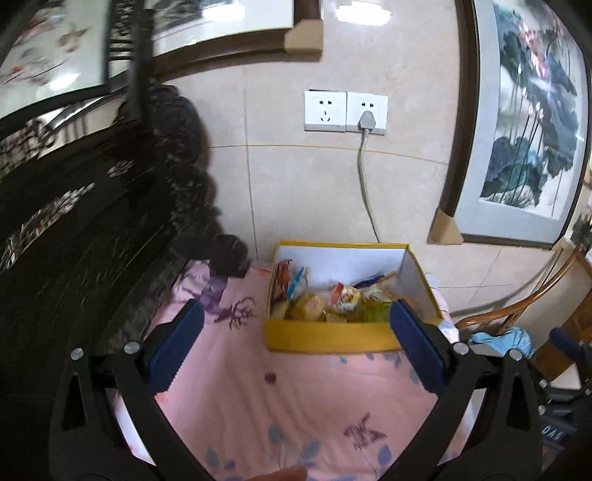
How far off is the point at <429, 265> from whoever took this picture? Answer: 59.3 centimeters.
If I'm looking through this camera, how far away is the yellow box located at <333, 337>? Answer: 36.0 centimeters.
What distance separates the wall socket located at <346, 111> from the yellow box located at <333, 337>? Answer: 42.9 centimeters.
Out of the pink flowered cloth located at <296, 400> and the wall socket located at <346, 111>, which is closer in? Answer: The pink flowered cloth.
